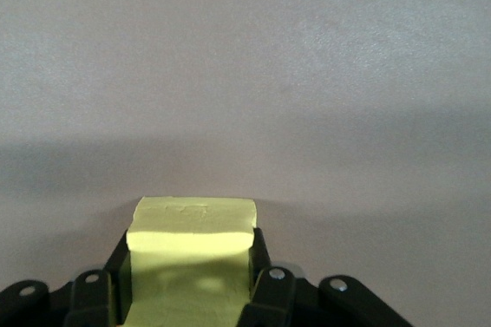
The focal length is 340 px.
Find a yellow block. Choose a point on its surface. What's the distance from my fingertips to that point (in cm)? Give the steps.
Where the fingertips would meet: pixel (193, 242), depth ≈ 16.4 cm
Yellow block: pixel (189, 244), depth ≈ 13.3 cm
Ahead = object depth - fingertip depth = 13.3 - 16.4 = -3.1 cm
Right of the fingertips ≈ 0.1 cm
Down from the fingertips ≈ -1.1 cm
Total distance = sqrt(ahead^2 + right^2 + down^2) = sqrt((-3.1)^2 + 0.1^2 + (-1.1)^2) = 3.3 cm
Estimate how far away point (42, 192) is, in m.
0.189
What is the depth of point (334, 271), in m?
0.190
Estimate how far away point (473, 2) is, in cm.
18.2
